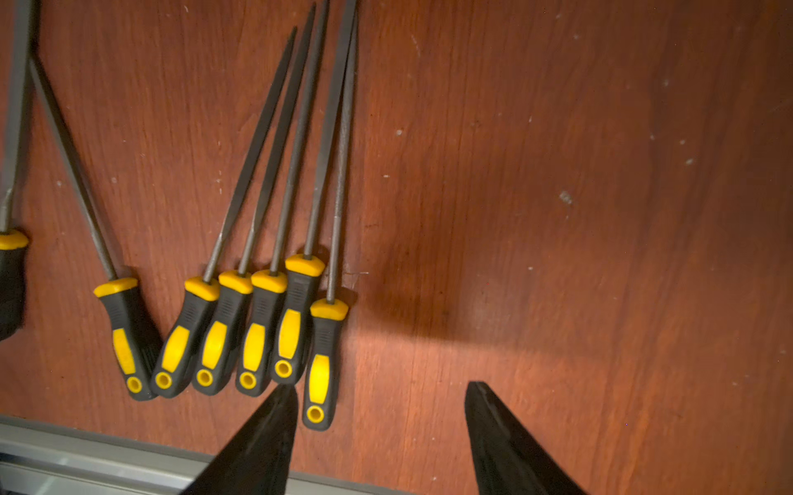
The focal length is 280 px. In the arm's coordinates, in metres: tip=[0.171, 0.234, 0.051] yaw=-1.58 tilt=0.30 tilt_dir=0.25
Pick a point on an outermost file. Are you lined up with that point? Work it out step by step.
Outermost file: pixel (320, 364)
Spot straight below the gripper: (394, 336)
Gap right in the image: about -0.035 m
Gap up in the image: about -0.009 m
Image right, in the arm's axes = (cos(yaw), sin(yaw)) = (cos(-1.58), sin(-1.58)) = (-0.009, -1.000)
Image up, in the arm's axes = (-sin(yaw), cos(yaw)) = (1.000, -0.009)
Move = gap right * image right + gap up * image up = -0.035 * (-0.009, -1.000) + (-0.009) * (1.000, -0.009) = (-0.009, 0.035) m
Target = tip + move = (0.171, 0.234) + (-0.009, 0.035) = (0.162, 0.269) m
Distance to move = sqrt((-0.009)^2 + 0.035^2) = 0.036 m
Lined up (within 0.02 m)? 0.036 >= 0.02, so no
